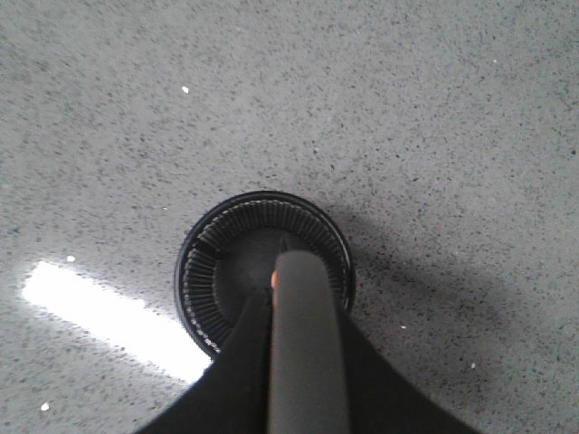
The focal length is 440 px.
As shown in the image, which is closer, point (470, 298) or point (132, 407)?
point (132, 407)

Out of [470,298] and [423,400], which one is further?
[470,298]

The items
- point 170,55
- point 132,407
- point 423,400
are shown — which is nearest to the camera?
point 423,400

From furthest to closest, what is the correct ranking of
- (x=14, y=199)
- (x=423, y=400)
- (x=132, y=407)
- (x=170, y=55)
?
1. (x=170, y=55)
2. (x=14, y=199)
3. (x=132, y=407)
4. (x=423, y=400)

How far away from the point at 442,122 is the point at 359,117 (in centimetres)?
6.4

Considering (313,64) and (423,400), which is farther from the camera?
(313,64)

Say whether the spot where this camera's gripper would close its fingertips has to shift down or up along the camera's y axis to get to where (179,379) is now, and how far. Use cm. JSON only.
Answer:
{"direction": "down", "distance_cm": 8.2}

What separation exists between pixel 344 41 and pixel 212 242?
0.658 feet

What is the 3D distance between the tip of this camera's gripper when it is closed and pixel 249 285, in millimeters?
181

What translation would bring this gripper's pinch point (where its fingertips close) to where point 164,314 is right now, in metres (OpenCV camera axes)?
(-0.089, 0.041, 0.186)

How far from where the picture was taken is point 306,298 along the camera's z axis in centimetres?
9.4

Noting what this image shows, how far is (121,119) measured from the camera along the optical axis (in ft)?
1.084

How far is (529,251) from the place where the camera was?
0.324m

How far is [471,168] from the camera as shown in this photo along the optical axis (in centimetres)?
33.5

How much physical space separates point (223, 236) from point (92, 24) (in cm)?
20.9

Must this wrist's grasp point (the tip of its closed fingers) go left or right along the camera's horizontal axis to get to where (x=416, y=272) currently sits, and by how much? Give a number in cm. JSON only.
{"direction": "right", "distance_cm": 8.8}

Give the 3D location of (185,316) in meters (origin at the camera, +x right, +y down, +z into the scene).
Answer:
(-0.050, 0.050, 0.207)

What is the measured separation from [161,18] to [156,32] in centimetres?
1.2

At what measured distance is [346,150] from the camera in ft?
1.095

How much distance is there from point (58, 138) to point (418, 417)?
33.2 centimetres

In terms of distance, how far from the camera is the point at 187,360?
298 mm

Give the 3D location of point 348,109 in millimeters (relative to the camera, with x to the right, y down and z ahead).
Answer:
(43, -75, 340)

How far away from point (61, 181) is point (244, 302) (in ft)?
0.520

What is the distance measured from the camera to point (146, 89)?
13.22 inches

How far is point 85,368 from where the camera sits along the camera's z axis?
294mm

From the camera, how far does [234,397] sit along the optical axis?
7.0 cm

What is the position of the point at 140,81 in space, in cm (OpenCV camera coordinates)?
(-11.5, -9.5, 33.7)
